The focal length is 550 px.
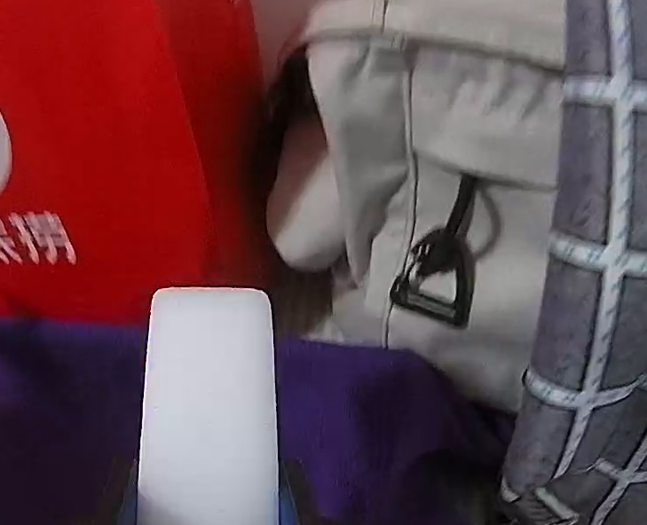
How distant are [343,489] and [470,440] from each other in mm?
56

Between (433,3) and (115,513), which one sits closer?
(115,513)

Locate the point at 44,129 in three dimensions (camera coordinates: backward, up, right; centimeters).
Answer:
(-18.2, 5.3, -10.1)

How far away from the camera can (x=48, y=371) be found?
25.5cm

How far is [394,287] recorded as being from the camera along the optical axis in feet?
0.740

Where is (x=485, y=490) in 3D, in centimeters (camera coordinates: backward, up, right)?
(-19.7, -8.6, 6.8)

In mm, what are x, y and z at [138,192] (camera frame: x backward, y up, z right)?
(-203, 28, -70)

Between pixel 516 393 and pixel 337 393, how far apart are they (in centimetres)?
8.1

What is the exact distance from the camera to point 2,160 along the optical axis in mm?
190

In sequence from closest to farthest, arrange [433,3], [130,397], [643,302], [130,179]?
[643,302], [433,3], [130,179], [130,397]

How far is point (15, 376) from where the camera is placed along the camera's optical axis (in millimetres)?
256

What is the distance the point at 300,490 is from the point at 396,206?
141mm

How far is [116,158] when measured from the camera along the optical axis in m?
0.192

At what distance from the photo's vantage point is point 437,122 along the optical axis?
189 millimetres

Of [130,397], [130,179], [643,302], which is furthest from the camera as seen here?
[130,397]

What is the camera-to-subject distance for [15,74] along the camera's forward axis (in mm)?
166

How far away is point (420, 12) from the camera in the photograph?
16.8 centimetres

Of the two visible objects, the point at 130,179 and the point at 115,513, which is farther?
the point at 130,179

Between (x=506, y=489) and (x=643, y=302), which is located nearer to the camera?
(x=643, y=302)

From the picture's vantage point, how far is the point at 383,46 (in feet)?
0.586

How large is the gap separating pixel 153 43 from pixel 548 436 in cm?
17.7

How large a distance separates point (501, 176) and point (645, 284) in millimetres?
69

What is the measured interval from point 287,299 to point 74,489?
143mm
